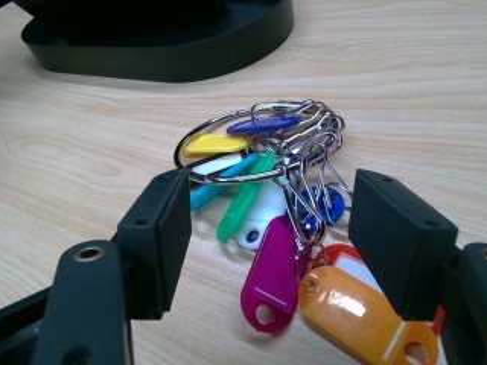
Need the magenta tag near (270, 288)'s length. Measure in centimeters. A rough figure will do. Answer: 4
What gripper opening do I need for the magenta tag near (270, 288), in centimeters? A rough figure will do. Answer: 2
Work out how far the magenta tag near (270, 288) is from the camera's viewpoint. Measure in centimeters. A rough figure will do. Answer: 12
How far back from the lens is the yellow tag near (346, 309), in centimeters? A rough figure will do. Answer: 11
